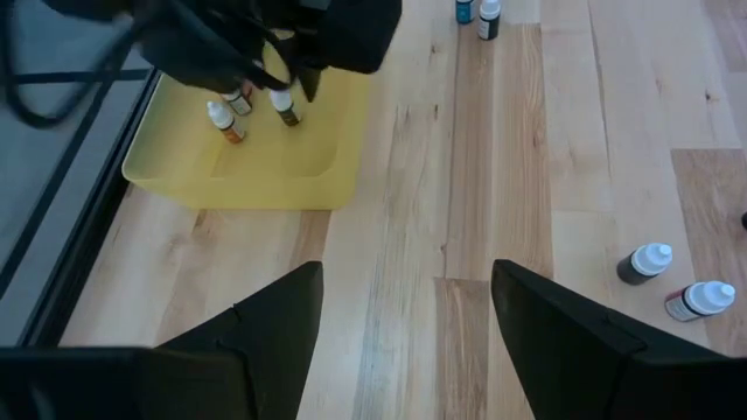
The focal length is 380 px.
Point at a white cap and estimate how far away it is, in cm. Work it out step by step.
Location: (651, 256)
Edges: (651, 244), (651, 275)
Size in pixels = 275 - 244 = 31 px
True size ~ 1.9 cm
Distance from the camera = focal length * true size / size in pixels = 380 * 1.9 / 31 = 23.3 cm
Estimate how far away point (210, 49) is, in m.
0.194
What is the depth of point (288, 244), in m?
0.321
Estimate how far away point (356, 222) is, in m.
0.316
